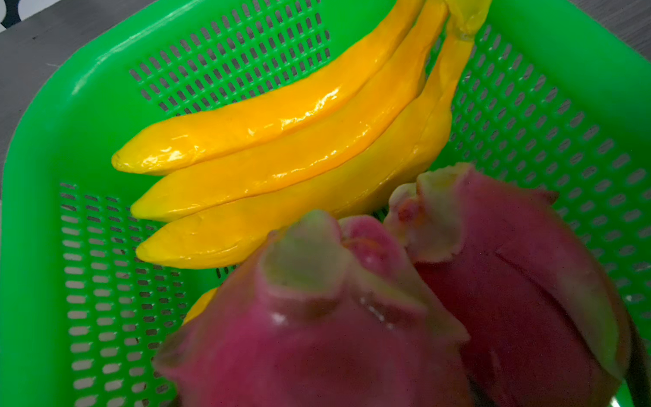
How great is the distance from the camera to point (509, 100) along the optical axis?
147 millimetres

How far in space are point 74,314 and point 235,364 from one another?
12.1 centimetres

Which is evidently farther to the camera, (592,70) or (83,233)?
(83,233)

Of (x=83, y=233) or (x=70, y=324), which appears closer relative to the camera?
(x=70, y=324)

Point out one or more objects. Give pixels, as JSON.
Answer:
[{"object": "magenta dragon fruit", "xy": [316, 346]}]

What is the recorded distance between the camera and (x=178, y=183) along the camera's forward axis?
17.4 cm

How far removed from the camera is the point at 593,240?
0.432ft

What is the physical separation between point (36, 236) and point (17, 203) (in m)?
0.022

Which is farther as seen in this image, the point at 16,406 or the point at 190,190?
the point at 190,190

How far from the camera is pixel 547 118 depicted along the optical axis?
0.132m

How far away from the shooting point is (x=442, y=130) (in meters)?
0.162

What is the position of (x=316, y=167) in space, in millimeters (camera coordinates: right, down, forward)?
(-6, -21, 183)

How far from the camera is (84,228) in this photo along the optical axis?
6.38 inches

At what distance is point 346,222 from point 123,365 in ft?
0.441

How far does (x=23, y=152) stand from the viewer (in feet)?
0.535

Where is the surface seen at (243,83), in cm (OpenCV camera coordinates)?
(-6.2, -8.4, 22.2)

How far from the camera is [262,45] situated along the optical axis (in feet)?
0.695

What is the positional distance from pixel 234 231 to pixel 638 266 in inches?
7.46
